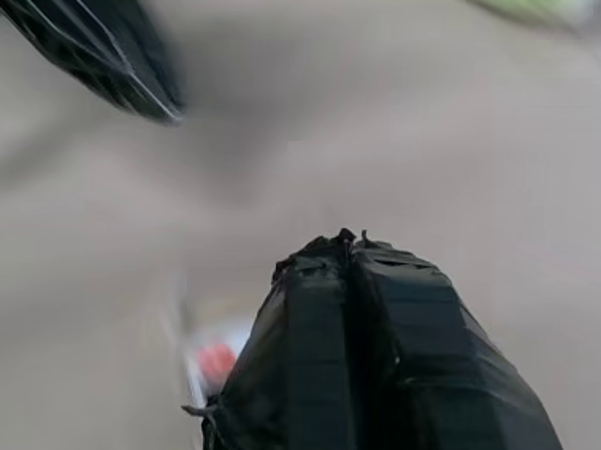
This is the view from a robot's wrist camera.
The spot at <159, 49> appears at a camera distance of 181 millimeters.
The spot at <138, 57> lies at roughly 174 millimeters from the camera.
Between the spot at <386, 305> and the spot at <183, 271>, the one that lies farther from the camera is the spot at <183, 271>.
Measured from the camera, the spot at <376, 284> is 76 millimeters away.
The image puts the spot at <30, 202> at a depth of 201 millimeters.
The z-distance from the camera to the spot at <235, 221> is 200 millimeters.
Between the spot at <376, 284> and the spot at <30, 202>, the distance is 160 millimeters.
